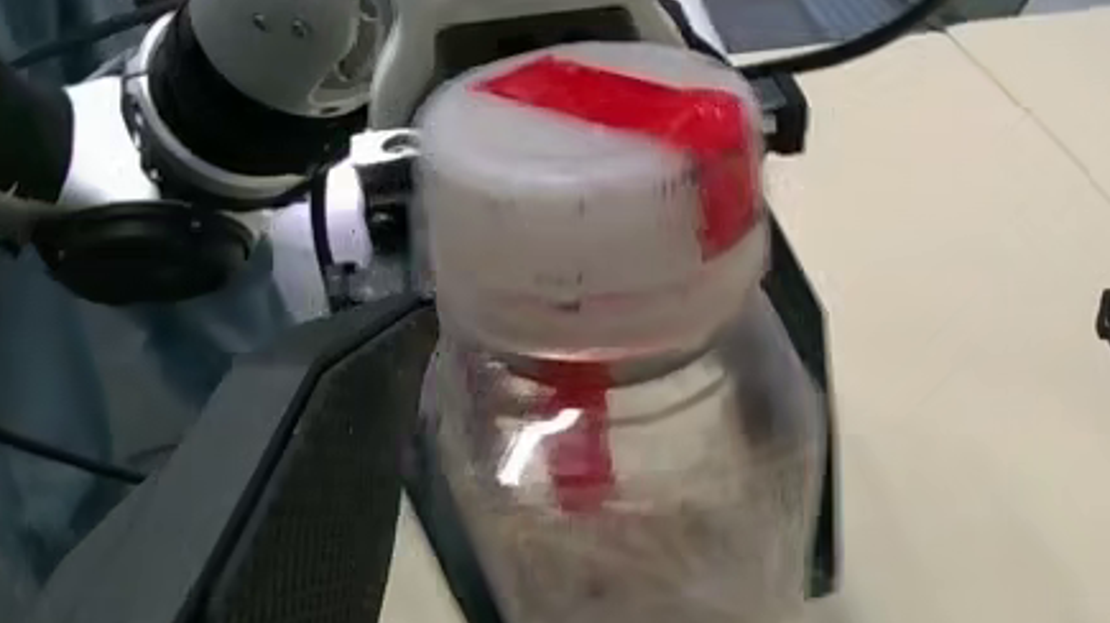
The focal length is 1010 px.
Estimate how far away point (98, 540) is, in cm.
6.1
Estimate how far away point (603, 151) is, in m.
0.094
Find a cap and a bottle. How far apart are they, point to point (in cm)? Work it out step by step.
Cap: at (593, 215), depth ≈ 9.1 cm
Bottle: at (621, 397), depth ≈ 10.2 cm
Offset in the image plane ≈ 1.8 cm
Depth offset = 10.2 − 9.1 = 1.1 cm
Straight-line distance = √(offset in the image plane² + depth offset²) = √(1.8² + 1.1²) = 2.1 cm
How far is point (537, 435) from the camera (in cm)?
10.4
